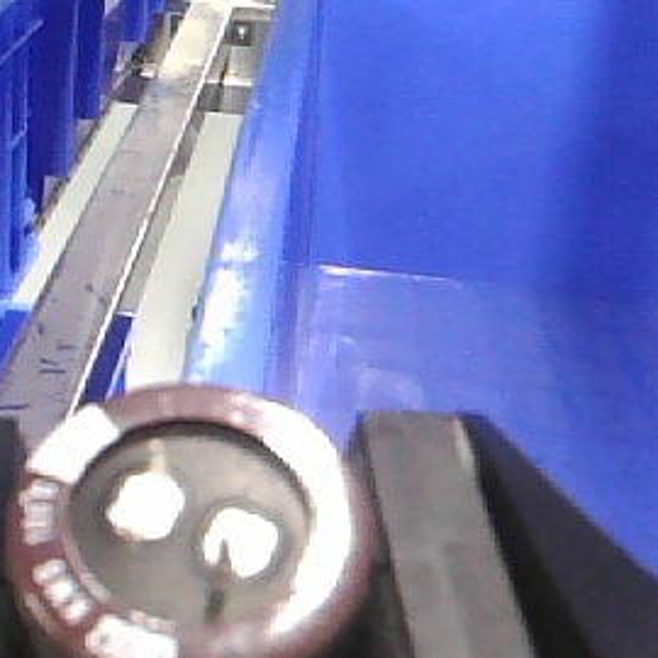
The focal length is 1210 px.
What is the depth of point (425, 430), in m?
0.107
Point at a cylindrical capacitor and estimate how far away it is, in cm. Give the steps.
Position in the image: (188, 532)
Edges: (15, 593), (364, 593)
Size in the image = 364 - 15 = 349 px
Physical size: about 2.5 cm
Distance from the camera = focal length * physical size / size in the image = 1210 * 2.5 / 349 = 8.7 cm
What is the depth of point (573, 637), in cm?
8.0
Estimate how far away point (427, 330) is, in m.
0.569
